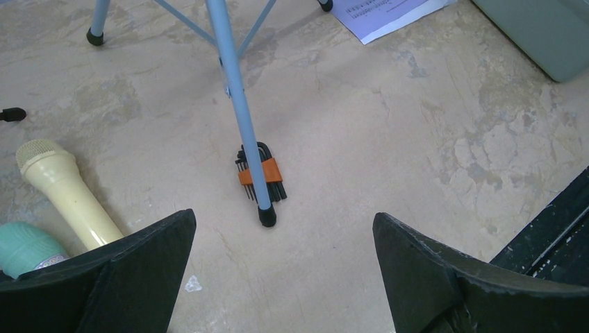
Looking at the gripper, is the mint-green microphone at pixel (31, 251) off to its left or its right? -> Left
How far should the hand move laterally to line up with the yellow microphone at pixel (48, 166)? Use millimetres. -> 260 millimetres to the left
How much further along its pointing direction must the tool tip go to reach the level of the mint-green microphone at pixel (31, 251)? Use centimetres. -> Approximately 5.0 centimetres
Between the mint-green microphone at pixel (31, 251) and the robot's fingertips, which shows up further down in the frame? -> The mint-green microphone at pixel (31, 251)
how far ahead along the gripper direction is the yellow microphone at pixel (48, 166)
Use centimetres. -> Approximately 13.1 centimetres
